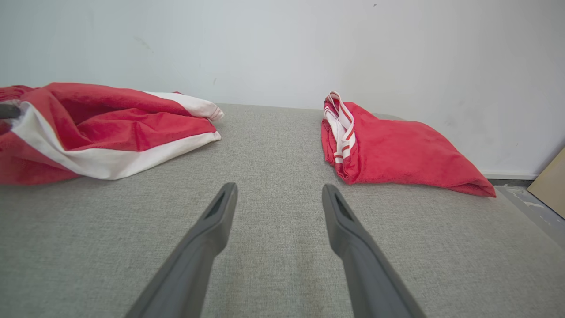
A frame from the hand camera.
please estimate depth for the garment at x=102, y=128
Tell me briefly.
Looks like 212 mm.
